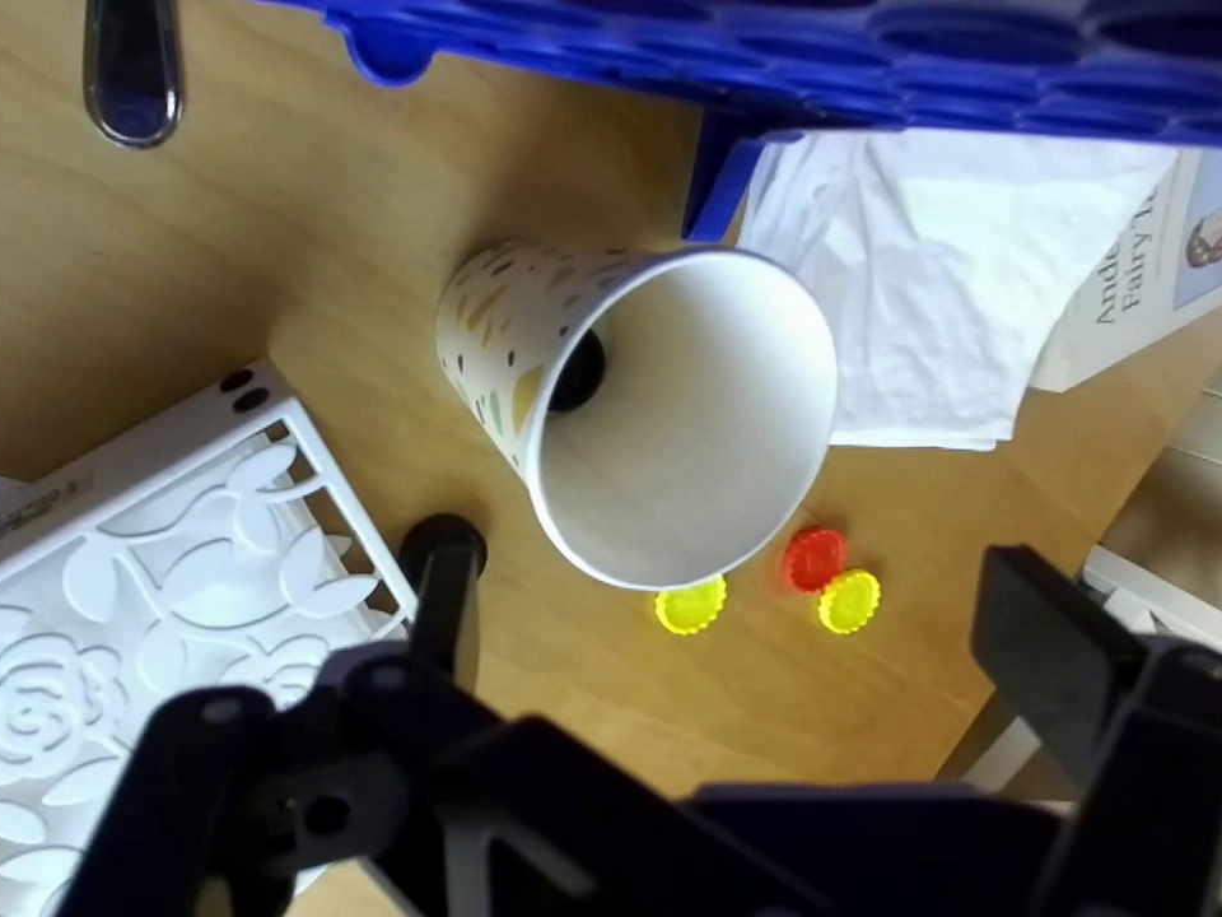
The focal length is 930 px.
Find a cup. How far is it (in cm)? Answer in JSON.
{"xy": [638, 364], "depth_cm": 30.9}
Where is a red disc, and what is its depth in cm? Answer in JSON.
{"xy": [814, 555], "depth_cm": 42.4}
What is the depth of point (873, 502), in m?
0.437
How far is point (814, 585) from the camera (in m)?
0.429
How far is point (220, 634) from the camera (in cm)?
28.1
